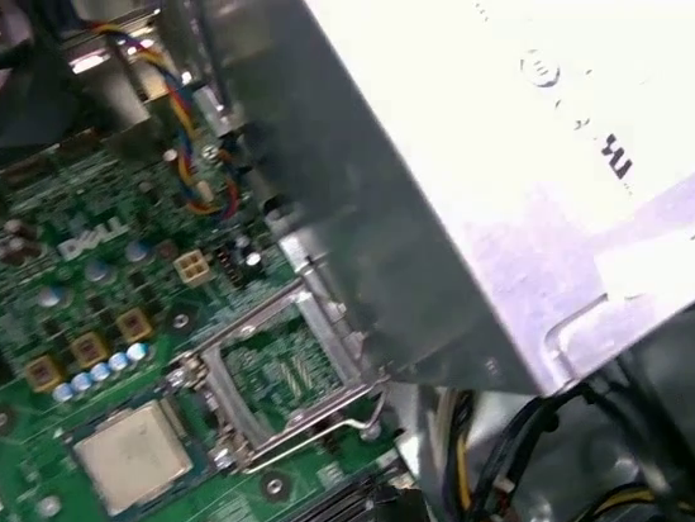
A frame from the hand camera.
The span of the cpu from edge to edge is 1.3 inches.
